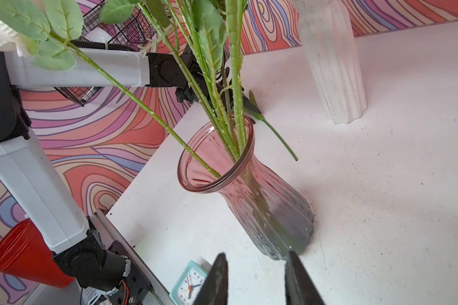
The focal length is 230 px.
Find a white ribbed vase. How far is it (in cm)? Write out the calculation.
Location: (330, 56)
Edge pixels: (306, 58), (355, 44)
Size in pixels = √((355 − 306)² + (58 − 44)²) = 51 px
True size ≈ 7.9 cm
Depth = focal length × true size / size in pixels = 230 × 7.9 / 51 = 35.6 cm
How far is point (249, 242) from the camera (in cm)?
39.7
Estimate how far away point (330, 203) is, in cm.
37.0
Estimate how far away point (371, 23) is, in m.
0.61
